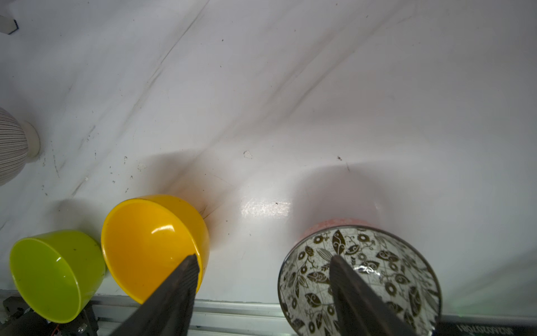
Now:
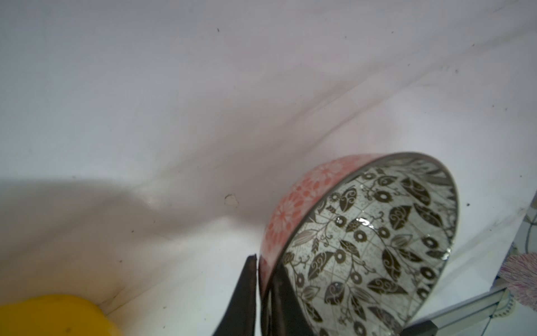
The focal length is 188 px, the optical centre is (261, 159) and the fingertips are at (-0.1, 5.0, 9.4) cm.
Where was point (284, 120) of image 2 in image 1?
[267, 98]
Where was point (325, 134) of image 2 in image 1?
[301, 98]
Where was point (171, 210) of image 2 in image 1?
[219, 162]
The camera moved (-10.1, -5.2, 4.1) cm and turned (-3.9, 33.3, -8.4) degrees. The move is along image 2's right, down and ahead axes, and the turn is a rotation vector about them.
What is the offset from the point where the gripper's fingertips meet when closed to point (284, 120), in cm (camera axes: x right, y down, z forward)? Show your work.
In image 1: (267, 98)
Lens distortion: small
Corrected for the turn = (267, 98) rotated by (3.9, -33.3, 8.4) degrees = (158, 65)
Shift in x = 158 - 284 = -126 px
Pixels from centre = 158 - 261 = -103 px
Depth = (focal length · move right - pixels from centre · move ahead) / shift = (188 · (-10.1) - (-103) · 4.1) / (-126) = (-1898.8 - (-422.3)) / (-126) = -1476.5 / (-126) = 11.7 cm
Right of the camera = (x - centre x) · depth / focal length = (284 - 261) · 11.7 / 188 = 1.4 cm
Down from the camera = (y - centre y) · depth / focal length = (120 - 159) · 11.7 / 188 = -2.4 cm
From the fingertips = (right, down, depth) - fingertips = (1.4, -2.4, 11.7) - (-0.1, 5.0, 9.4) = (1.5, -7.4, 2.3) cm
Between the fingers? no
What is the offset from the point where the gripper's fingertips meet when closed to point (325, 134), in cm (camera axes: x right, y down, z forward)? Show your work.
In image 1: (301, 98)
Lens distortion: small
Corrected for the turn = (301, 98) rotated by (3.9, -33.3, 8.4) degrees = (198, 79)
Shift in x = 198 - 325 = -127 px
Pixels from centre = 198 - 261 = -63 px
Depth = (focal length · move right - pixels from centre · move ahead) / shift = (188 · (-10.1) - (-63) · 4.1) / (-127) = (-1898.8 - (-258.3)) / (-127) = -1640.5 / (-127) = 12.9 cm
Right of the camera = (x - centre x) · depth / focal length = (325 - 261) · 12.9 / 188 = 4.4 cm
Down from the camera = (y - centre y) · depth / focal length = (134 - 159) · 12.9 / 188 = -1.7 cm
From the fingertips = (right, down, depth) - fingertips = (4.4, -1.7, 12.9) - (-0.1, 5.0, 9.4) = (4.5, -6.7, 3.5) cm
Between the fingers? no
